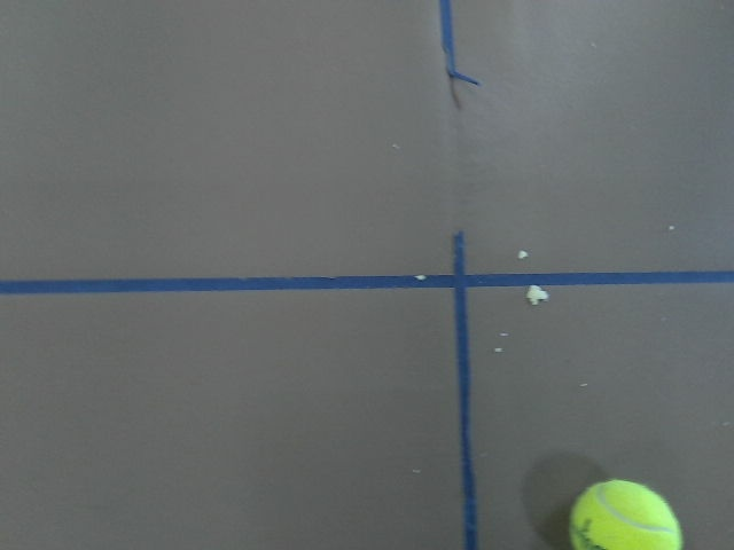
> Pixel <49, 282> is how far from the camera?
~15.0 inches
> Range to pixel <611, 484>?
~14.8 inches
> How far apart are pixel <252, 221> and pixel <178, 92> in real space, point to point?
~4.7 inches
